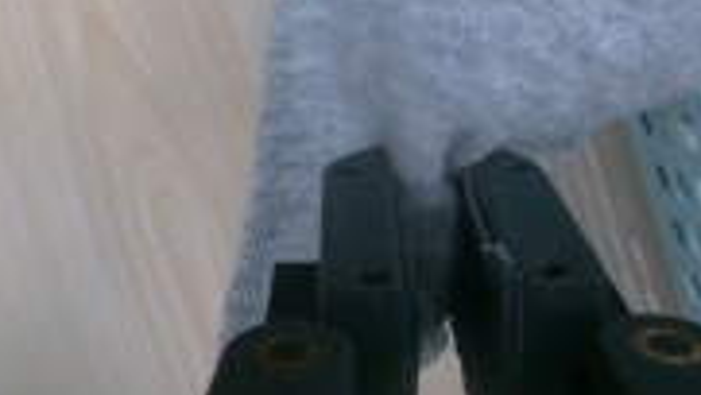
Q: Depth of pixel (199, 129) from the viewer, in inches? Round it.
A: About 9 inches.
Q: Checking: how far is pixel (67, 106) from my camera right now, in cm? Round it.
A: About 23 centimeters.
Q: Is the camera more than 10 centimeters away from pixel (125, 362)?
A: Yes.
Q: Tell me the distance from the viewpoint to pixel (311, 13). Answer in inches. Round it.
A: About 5 inches.
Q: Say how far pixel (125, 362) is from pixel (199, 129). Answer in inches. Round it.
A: About 3 inches.
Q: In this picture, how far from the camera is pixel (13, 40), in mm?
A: About 232 millimeters.
